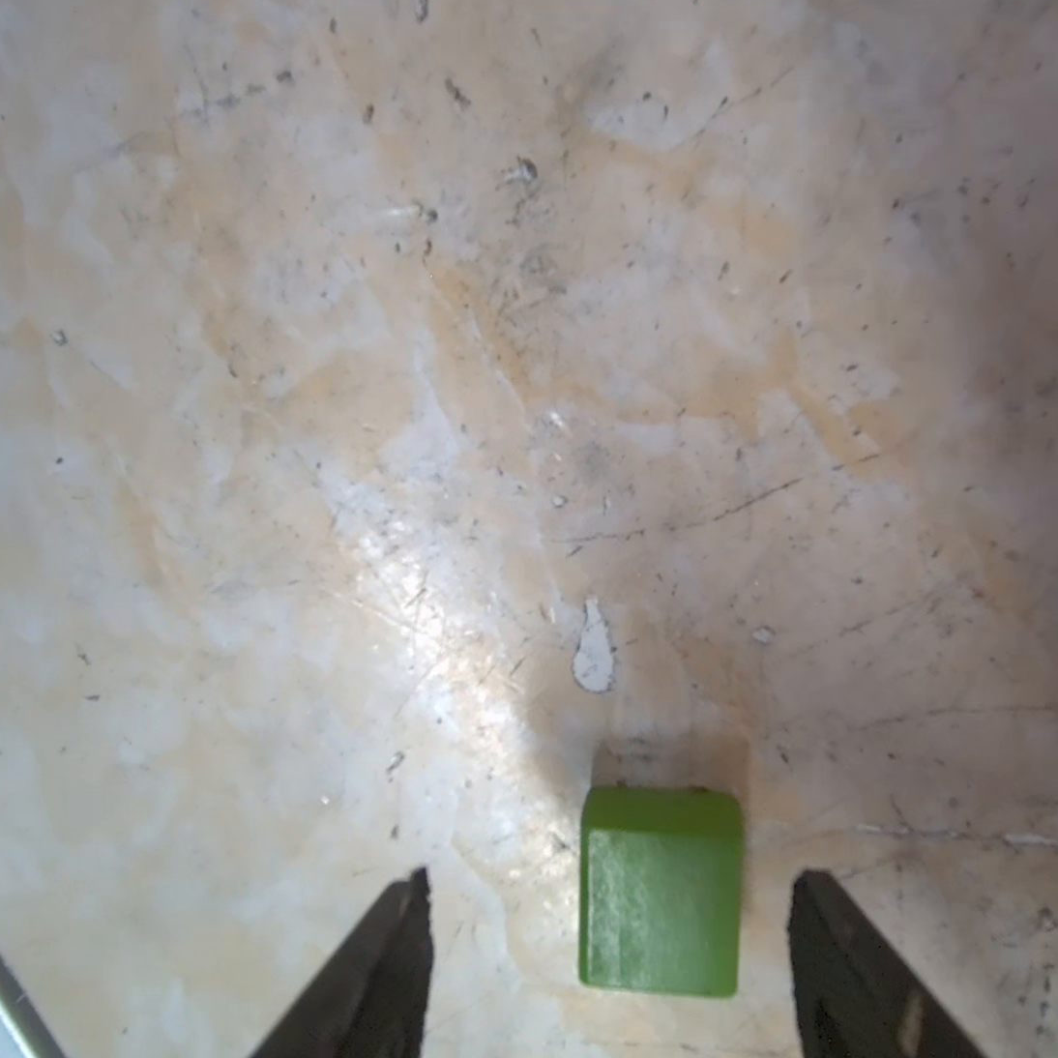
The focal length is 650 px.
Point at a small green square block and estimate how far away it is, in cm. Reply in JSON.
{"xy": [663, 842], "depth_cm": 11.9}
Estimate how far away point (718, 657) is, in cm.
12.8
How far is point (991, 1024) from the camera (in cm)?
13.1
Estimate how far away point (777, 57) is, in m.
0.115
